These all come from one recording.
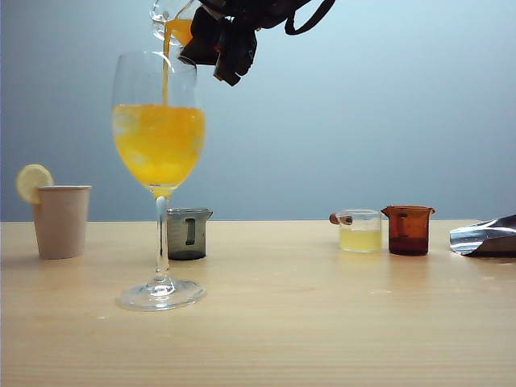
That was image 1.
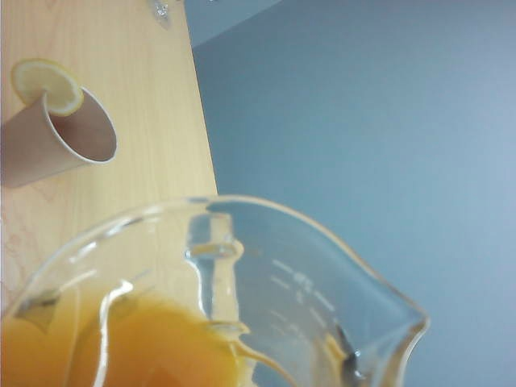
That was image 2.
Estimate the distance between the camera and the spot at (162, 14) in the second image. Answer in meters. roughly 0.78 meters
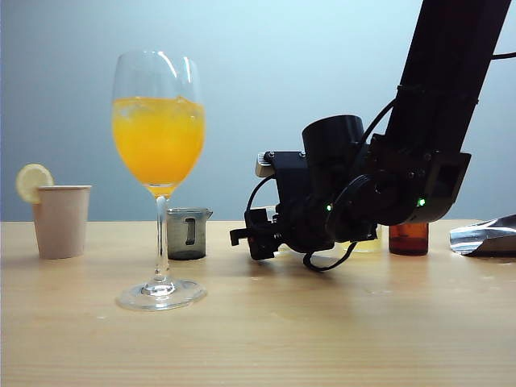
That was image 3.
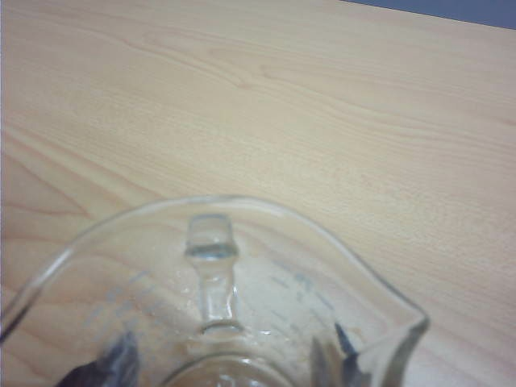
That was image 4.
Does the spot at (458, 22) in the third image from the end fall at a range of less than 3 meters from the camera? yes
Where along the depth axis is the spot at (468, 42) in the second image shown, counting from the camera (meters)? roughly 1.57 meters
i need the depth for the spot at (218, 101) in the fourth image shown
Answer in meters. roughly 0.23 meters
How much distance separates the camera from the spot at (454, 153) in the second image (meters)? roughly 1.45 meters
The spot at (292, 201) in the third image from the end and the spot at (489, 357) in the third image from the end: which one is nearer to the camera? the spot at (489, 357) in the third image from the end
